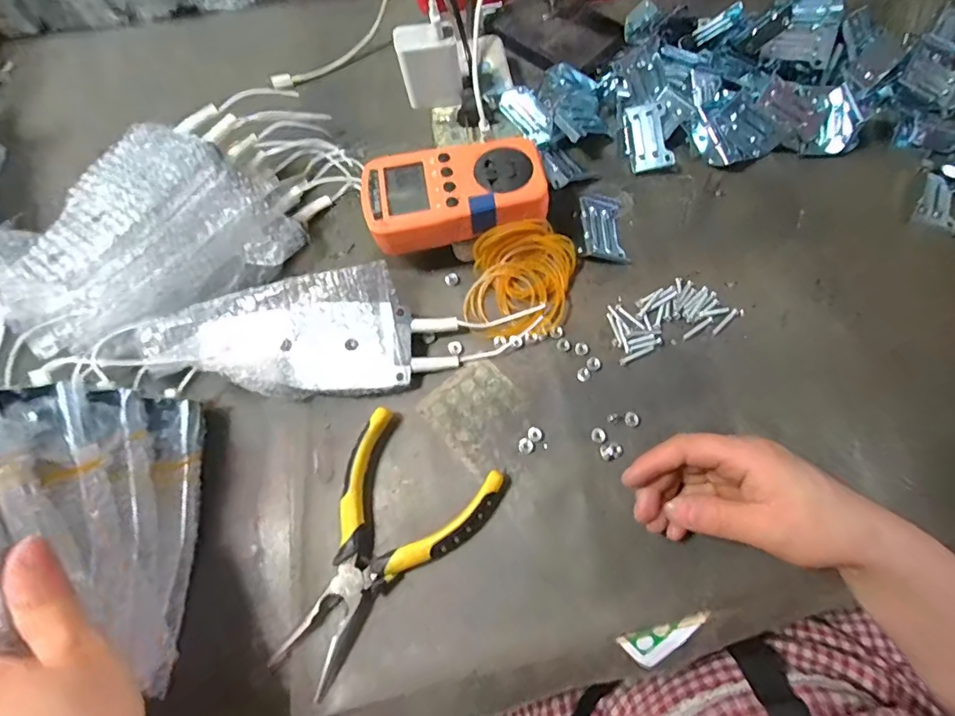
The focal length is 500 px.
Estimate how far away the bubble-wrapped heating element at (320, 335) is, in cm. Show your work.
Edge pixels: (98, 358), (545, 306)
Real span across the line of sight ≈ 30.9 cm
Span in pixels = √((545 − 98)² + (358 − 306)²) = 450 px
Depth = focal length × real span ÷ span in pixels = 500 × 30.9 ÷ 450 = 34.3 cm
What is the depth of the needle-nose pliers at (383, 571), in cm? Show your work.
Edge pixels: (385, 408), (315, 703)
Real span across the line of sight ≈ 18.5 cm
Span in pixels = √((385 − 315)² + (703 − 408)²) = 303 px
Depth = focal length × real span ÷ span in pixels = 500 × 18.5 ÷ 303 = 30.5 cm
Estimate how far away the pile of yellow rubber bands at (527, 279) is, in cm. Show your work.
Edge pixels: (519, 220), (519, 335)
Real span across the line of sight ≈ 8.5 cm
Span in pixels = 335 − 220 = 115 px
Depth = focal length × real span ÷ span in pixels = 500 × 8.5 ÷ 115 = 37.0 cm
